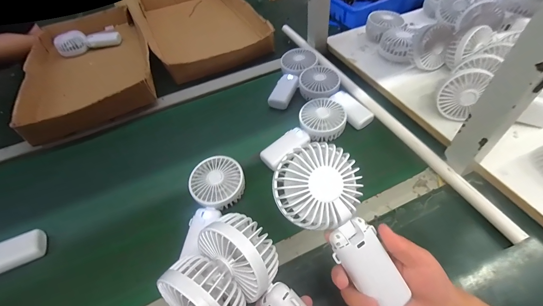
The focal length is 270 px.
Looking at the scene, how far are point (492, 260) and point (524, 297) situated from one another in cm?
4.7

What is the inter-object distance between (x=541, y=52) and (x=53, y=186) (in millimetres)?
755

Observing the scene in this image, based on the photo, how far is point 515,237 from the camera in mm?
353

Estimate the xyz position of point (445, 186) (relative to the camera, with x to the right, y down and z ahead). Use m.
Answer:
(0.271, 0.053, 0.415)

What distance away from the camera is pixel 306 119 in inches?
19.81

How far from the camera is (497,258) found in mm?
351

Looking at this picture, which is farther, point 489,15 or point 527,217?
point 489,15

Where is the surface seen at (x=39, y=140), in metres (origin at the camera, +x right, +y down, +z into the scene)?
(-0.478, -0.026, 0.550)

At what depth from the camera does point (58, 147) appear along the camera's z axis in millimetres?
589

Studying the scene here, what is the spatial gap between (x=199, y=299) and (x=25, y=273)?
1.152 ft

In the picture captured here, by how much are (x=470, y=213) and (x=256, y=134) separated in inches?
15.15

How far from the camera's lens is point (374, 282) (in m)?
0.258

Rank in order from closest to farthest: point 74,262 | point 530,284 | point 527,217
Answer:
point 530,284, point 527,217, point 74,262

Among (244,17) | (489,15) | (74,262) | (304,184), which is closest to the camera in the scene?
(304,184)

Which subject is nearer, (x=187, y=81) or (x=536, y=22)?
(x=536, y=22)

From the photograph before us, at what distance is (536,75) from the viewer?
10.90 inches

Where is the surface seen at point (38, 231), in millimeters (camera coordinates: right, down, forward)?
(-375, 127, 429)

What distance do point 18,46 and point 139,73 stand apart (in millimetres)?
602

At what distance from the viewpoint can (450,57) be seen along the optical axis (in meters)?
0.533

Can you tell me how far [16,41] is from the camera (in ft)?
2.764

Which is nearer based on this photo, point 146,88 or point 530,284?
point 530,284

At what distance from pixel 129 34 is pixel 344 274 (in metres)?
0.910

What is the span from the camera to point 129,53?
2.413ft
